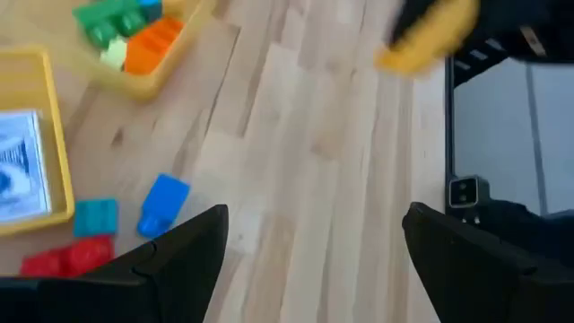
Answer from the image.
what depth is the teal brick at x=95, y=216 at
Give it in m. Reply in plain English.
In camera coordinates, the teal brick at x=95, y=216 has a depth of 0.260 m.
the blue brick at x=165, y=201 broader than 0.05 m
No.
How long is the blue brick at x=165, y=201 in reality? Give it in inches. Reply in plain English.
The real-world length of the blue brick at x=165, y=201 comes to approximately 2.3 in.
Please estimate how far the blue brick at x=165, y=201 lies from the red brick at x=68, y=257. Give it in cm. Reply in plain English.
The red brick at x=68, y=257 lies at a distance from the blue brick at x=165, y=201 of about 8.5 cm.
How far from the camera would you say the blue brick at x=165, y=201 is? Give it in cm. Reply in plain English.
The blue brick at x=165, y=201 sits 27.5 cm from the camera.
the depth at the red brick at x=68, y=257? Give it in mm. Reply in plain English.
Looking through the camera, the red brick at x=68, y=257 is about 236 mm away.
